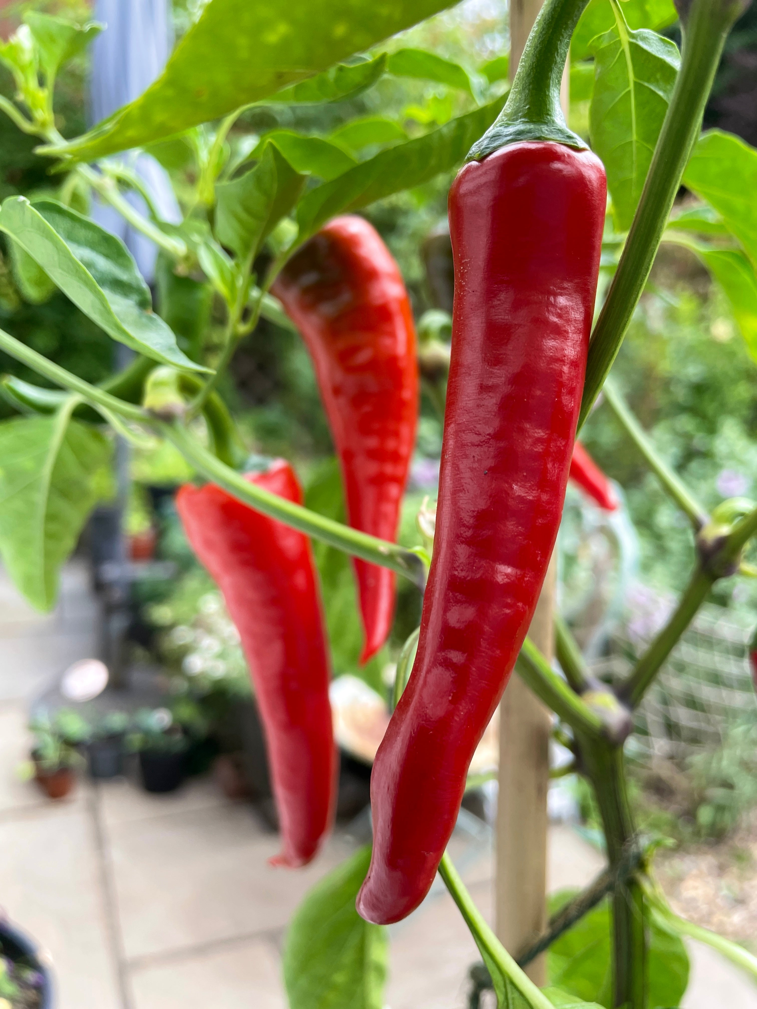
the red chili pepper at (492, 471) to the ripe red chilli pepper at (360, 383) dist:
4.2 inches
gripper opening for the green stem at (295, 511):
0.2 inches
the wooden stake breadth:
0.4 inches
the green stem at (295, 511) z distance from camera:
11.1 inches
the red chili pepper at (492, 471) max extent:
6.3 inches
